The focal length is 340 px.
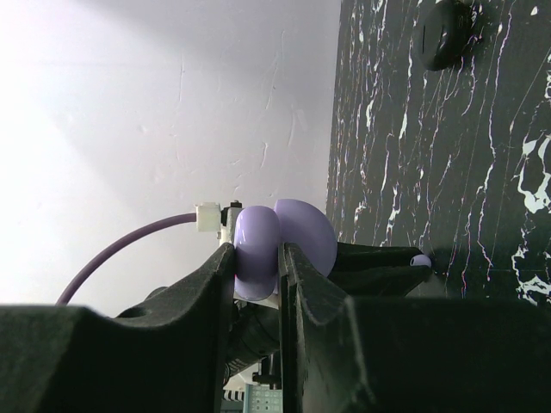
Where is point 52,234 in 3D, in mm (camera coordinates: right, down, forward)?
(-527, 58, 789)

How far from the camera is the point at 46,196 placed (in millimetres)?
763

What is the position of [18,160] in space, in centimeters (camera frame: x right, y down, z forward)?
(-56.7, -10.8, 73.7)

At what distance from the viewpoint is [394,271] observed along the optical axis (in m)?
0.269

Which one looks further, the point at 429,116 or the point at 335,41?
the point at 335,41

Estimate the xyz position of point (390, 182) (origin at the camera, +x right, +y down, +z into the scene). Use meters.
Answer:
(0.130, -0.031, 0.385)

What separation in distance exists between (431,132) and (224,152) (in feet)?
1.741

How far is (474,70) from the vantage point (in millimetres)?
233

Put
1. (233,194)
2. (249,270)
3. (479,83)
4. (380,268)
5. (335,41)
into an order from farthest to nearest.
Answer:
1. (233,194)
2. (335,41)
3. (380,268)
4. (479,83)
5. (249,270)

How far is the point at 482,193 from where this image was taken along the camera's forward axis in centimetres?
22.1

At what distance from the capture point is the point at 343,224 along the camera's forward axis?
59.8 cm

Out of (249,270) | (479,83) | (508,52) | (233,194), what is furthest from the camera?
(233,194)

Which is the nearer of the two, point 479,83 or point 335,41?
point 479,83

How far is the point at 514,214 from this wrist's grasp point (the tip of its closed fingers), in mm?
152

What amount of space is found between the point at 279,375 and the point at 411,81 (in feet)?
1.467

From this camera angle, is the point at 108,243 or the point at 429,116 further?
the point at 108,243

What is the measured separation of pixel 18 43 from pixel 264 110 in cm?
51.4

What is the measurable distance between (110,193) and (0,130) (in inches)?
10.11

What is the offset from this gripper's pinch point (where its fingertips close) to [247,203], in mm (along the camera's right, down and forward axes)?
(-58, -31, 641)

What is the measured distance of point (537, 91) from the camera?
0.179 metres

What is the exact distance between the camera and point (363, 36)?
0.502 meters

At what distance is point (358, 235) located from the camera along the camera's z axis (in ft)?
1.656

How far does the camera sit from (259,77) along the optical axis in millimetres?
713

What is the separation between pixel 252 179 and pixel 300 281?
27.05 inches

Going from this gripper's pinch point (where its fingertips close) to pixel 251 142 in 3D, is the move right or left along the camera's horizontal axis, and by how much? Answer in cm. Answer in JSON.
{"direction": "left", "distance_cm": 4.6}

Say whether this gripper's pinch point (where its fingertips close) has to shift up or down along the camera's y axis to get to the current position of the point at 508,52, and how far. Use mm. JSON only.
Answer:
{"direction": "up", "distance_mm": 111}

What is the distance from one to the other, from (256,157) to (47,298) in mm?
625
